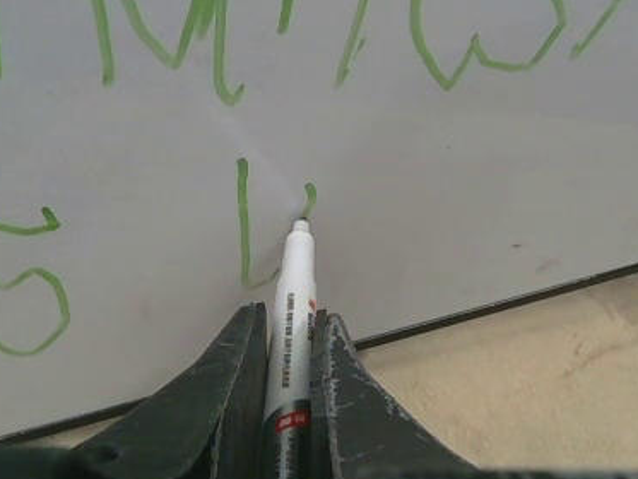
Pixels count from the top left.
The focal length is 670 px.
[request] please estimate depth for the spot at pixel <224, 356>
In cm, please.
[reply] 11
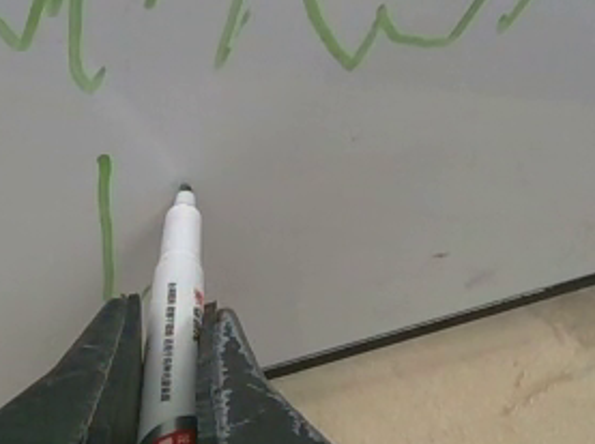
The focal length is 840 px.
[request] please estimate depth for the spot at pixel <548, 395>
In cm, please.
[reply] 30
